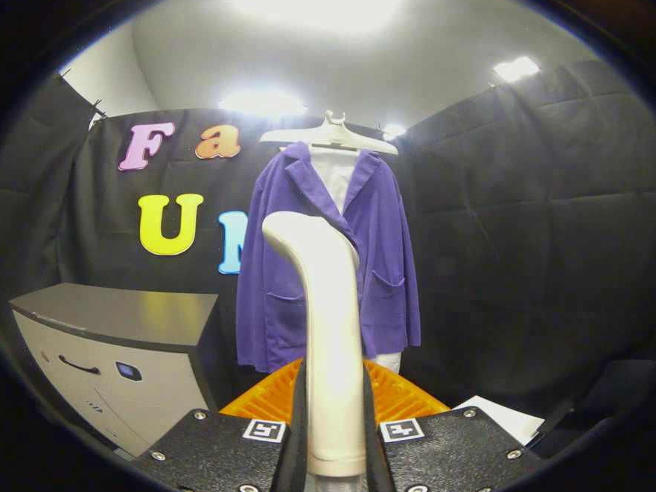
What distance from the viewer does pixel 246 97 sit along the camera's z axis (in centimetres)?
228.7

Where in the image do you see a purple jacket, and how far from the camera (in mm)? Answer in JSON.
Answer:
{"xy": [383, 269], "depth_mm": 539}

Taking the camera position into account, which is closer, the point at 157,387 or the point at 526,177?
the point at 157,387

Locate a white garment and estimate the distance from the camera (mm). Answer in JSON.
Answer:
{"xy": [334, 176], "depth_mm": 566}

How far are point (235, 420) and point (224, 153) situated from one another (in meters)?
1.230

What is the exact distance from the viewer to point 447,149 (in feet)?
3.005

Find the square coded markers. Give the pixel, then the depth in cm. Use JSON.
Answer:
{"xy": [263, 429], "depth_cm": 5.8}

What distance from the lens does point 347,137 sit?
60.4 cm

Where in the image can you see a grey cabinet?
[126, 336]

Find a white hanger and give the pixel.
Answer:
(330,135)

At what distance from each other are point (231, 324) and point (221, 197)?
2.137 feet

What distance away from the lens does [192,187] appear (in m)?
0.960

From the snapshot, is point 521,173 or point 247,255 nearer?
point 247,255

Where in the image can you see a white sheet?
(506, 417)

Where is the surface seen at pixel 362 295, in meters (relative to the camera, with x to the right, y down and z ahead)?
(0.074, 0.121, 0.513)

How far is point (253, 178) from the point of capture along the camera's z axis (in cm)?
108.9

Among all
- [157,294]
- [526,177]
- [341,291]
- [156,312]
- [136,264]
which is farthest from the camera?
[136,264]

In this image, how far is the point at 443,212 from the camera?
92.0cm

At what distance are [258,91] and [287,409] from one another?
3101mm

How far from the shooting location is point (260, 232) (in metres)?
0.491

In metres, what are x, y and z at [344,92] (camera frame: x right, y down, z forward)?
(0.179, -2.059, 2.312)

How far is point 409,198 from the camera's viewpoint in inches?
44.75

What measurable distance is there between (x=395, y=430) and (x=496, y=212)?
85.1cm
